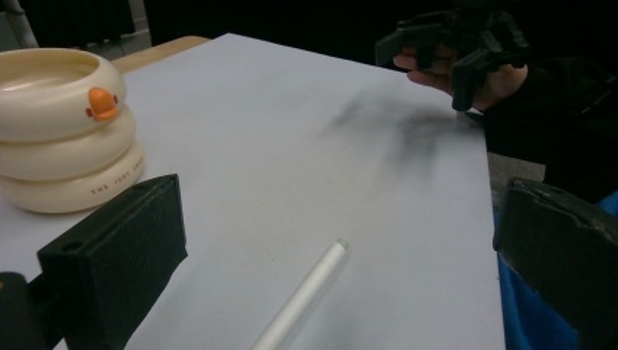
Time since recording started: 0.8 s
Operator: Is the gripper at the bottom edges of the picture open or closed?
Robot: It is open.
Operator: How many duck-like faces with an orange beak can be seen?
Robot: There is one duck-like face with an orange beak.
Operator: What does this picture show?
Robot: A gripper's two dark jaws are spread over a white tabletop with a slim white stick and a cream ringed container on it, while a hand holds a black device at the far side.
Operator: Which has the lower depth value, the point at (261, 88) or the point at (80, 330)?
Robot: The point at (80, 330).
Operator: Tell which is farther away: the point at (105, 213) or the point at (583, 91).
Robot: The point at (583, 91).
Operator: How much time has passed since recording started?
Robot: 0.8 s have passed since recording started.
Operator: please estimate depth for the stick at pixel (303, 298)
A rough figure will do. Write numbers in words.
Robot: Twenty centimetres.
